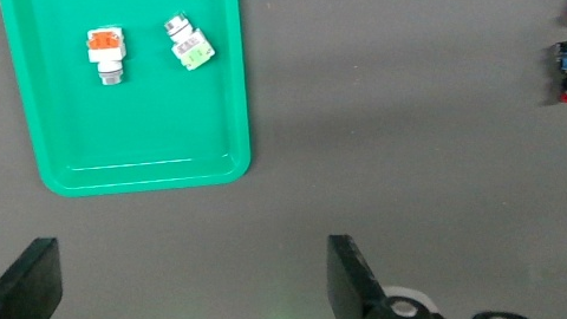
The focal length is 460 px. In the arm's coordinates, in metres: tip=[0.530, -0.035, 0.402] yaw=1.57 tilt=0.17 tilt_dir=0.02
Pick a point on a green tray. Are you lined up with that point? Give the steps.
Green tray: pixel (167, 129)
Where the gripper would land: (214, 58)
Gap right in the image ≈ -0.062 m
Gap up in the image ≈ -0.090 m
Image right, in the arm's axes = (cos(yaw), sin(yaw)) = (cos(1.57), sin(1.57)) = (0.001, 1.000)
Image up, in the arm's axes = (-sin(yaw), cos(yaw)) = (-1.000, 0.001)
Move = gap right · image right + gap up · image up = -0.062 · (0.001, 1.000) + (-0.090) · (-1.000, 0.001) = (0.090, -0.062) m
New position = tip + move = (0.530, -0.035) + (0.090, -0.062) = (0.620, -0.097) m
Distance to move = √(0.090² + (-0.062)²) = 0.109 m
Lined up (within 0.02 m)? 0.109 ≥ 0.02, so no
